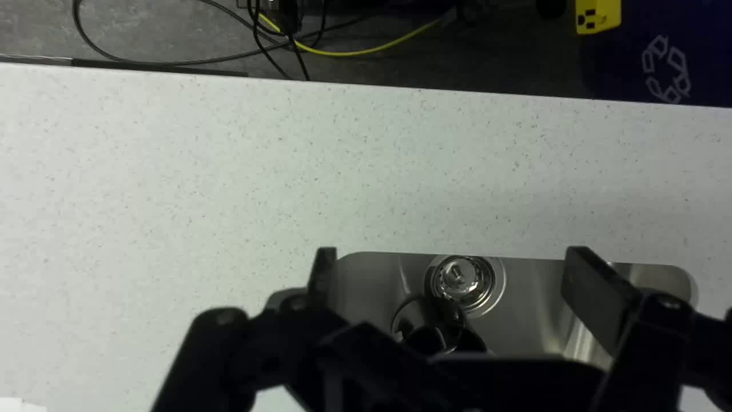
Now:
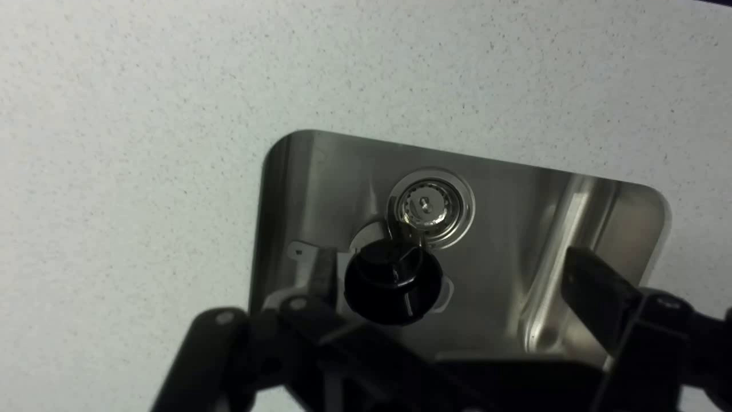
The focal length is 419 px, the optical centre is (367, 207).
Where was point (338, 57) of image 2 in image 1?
[380, 189]
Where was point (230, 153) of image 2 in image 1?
[289, 279]
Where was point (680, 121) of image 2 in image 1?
[694, 207]
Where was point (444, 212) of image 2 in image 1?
[476, 279]
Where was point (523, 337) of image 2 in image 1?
hidden
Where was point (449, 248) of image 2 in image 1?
[485, 315]
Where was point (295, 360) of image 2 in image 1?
on the gripper
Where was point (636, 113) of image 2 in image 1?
[654, 205]
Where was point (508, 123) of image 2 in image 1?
[538, 227]
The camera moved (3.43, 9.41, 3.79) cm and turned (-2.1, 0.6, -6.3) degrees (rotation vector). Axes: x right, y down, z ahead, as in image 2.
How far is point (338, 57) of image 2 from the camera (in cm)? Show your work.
Same point in image 1: (380, 189)
Lens distortion: small
With the camera's turn undone = (380, 189) rotated by (2.1, -0.6, 6.3) degrees = (378, 175)
Parallax in y = 175 - 57 = 118 px
Pixels from centre = 175 - 207 = -32 px
Depth = (focal length · move down - pixels from centre · move ahead) / parallax = (419 · 9.41 - (-32) · 3.79) / 118 = (3942.79 - (-121.28)) / 118 = 4064.07 / 118 = 34.4 cm
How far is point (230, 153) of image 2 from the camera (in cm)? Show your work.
Same point in image 1: (289, 279)
Lens distortion: small
With the camera's turn undone = (289, 279) rotated by (2.1, -0.6, 6.3) degrees = (278, 254)
Parallax in y = 254 - 153 = 101 px
Pixels from centre = 254 - 207 = 47 px
Depth = (focal length · move down - pixels from centre · move ahead) / parallax = (419 · 9.41 - 47 · 3.79) / 101 = (3942.79 - 178.13) / 101 = 3764.66 / 101 = 37.3 cm
